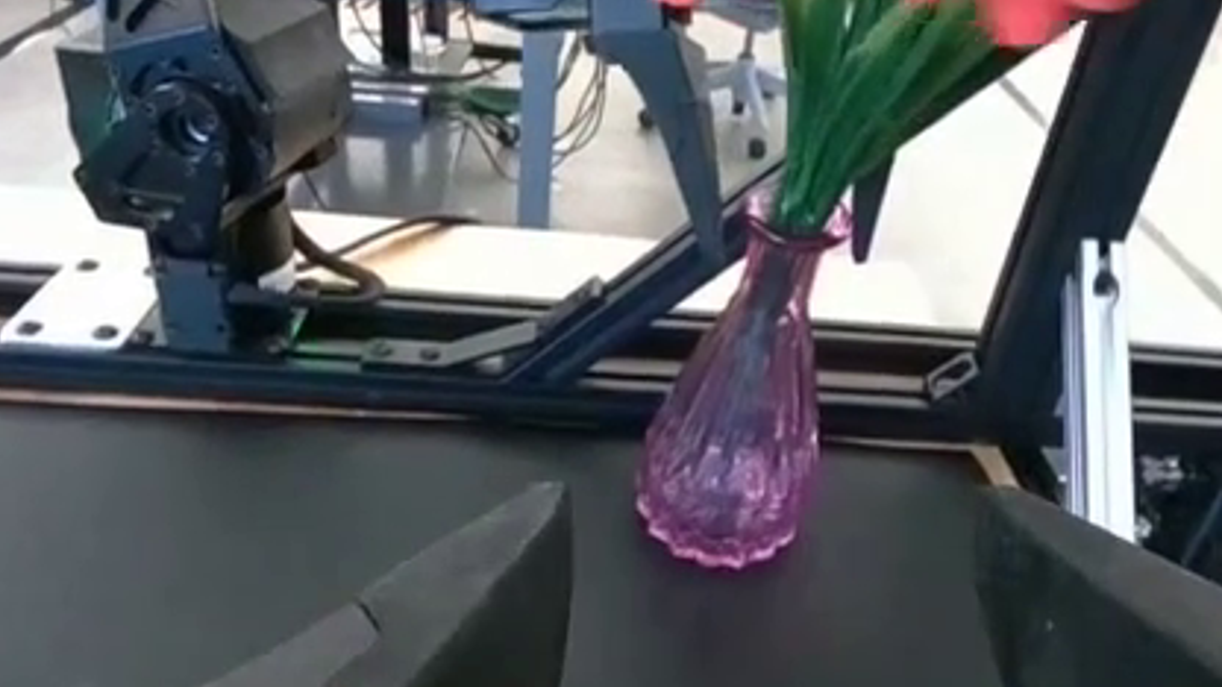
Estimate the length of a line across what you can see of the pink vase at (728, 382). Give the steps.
Physical size ≈ 4.9 cm
Edge pixels: (680, 375), (817, 395)
Size in pixels = sqrt((817 - 680)^2 + (395 - 375)^2) = 138 px
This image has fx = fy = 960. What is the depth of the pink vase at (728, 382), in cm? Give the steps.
Distance from the camera = focal length * physical size / size in pixels = 960 * 4.9 / 138 = 34.1 cm
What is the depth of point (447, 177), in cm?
240.9
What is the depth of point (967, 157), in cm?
308.7
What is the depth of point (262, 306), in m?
0.402
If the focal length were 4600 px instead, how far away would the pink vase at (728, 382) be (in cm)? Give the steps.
Distance from the camera = focal length * physical size / size in pixels = 4600 * 4.9 / 138 = 163.3 cm
